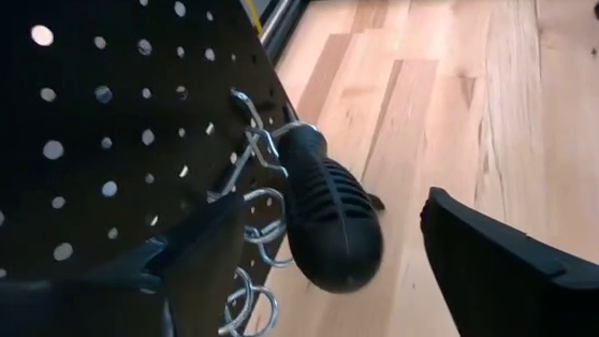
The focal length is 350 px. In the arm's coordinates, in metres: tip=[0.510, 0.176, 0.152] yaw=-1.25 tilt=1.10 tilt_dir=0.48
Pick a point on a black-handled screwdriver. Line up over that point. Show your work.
Black-handled screwdriver: at (324, 214)
Spot straight below the gripper: (337, 207)
Gap right in the picture: about -0.003 m
Gap up in the picture: about -0.008 m
Picture right, in the arm's axes = (cos(yaw), sin(yaw)) = (cos(-1.25), sin(-1.25)) = (0.315, -0.949)
Picture up, in the arm's axes = (-sin(yaw), cos(yaw)) = (0.949, 0.315)
Move = gap right * picture right + gap up * picture up = -0.003 * (0.315, -0.949) + (-0.008) * (0.949, 0.315) = (-0.009, 0.000) m
Goal = tip + move = (0.510, 0.176) + (-0.009, 0.000) = (0.501, 0.176) m
Distance to move = sqrt((-0.009)^2 + 0.000^2) = 0.009 m
Lined up before the move (within 0.02 m)? 0.009 < 0.02, so yes
